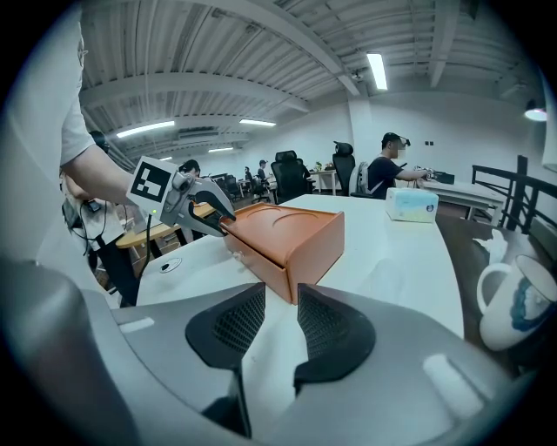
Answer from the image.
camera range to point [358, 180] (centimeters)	123.1
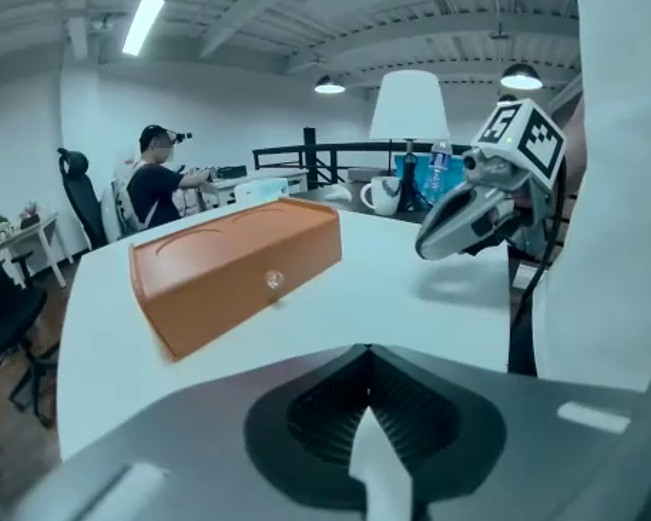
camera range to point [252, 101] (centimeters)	346.8
